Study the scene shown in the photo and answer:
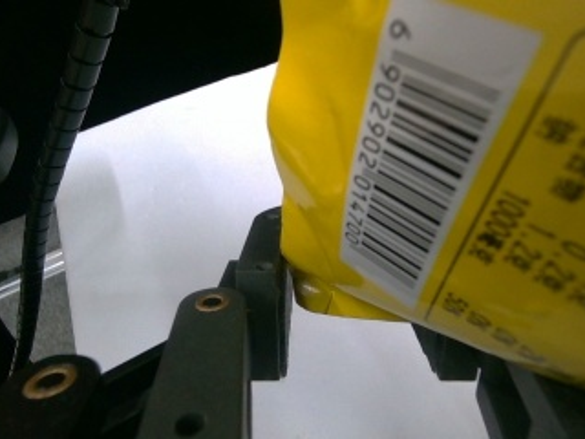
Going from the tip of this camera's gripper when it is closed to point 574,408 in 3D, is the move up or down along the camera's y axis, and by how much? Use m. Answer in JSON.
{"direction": "down", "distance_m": 0.019}

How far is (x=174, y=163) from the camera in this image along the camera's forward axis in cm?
32.1

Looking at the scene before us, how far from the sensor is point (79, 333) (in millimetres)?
232

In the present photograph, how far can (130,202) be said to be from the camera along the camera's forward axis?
0.300m

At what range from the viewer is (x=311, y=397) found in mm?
187

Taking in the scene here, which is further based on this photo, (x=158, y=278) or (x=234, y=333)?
(x=158, y=278)

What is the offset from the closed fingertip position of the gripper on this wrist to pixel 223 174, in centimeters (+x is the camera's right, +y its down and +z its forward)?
(-6.7, -4.0, 19.2)

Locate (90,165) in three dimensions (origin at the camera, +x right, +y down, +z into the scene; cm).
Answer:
(-16.6, -4.4, 33.6)

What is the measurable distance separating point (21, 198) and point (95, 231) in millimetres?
1035

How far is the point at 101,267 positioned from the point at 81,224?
0.050 metres

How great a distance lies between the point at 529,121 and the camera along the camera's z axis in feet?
0.133

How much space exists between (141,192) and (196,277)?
0.097 meters

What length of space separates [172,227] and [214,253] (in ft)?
0.135

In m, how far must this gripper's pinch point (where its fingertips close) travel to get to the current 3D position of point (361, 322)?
0.109

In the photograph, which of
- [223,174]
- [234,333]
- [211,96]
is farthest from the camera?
[211,96]

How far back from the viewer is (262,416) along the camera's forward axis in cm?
18.5

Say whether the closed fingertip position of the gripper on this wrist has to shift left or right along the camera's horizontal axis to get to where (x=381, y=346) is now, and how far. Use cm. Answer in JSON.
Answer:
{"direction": "right", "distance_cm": 2.9}

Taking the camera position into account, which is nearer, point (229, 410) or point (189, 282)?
point (229, 410)

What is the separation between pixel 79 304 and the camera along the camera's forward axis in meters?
0.246

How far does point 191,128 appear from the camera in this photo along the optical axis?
34.9 centimetres

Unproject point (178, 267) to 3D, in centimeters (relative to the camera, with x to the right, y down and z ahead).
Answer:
(-7.1, 3.0, 25.2)

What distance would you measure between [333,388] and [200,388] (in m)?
0.147

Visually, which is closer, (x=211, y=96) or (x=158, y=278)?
(x=158, y=278)

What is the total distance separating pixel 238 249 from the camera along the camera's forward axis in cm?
25.3

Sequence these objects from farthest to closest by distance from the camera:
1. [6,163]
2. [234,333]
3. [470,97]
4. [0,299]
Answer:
1. [0,299]
2. [6,163]
3. [234,333]
4. [470,97]

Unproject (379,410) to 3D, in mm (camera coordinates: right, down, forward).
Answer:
(39, 87, 177)

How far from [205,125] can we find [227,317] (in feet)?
0.999
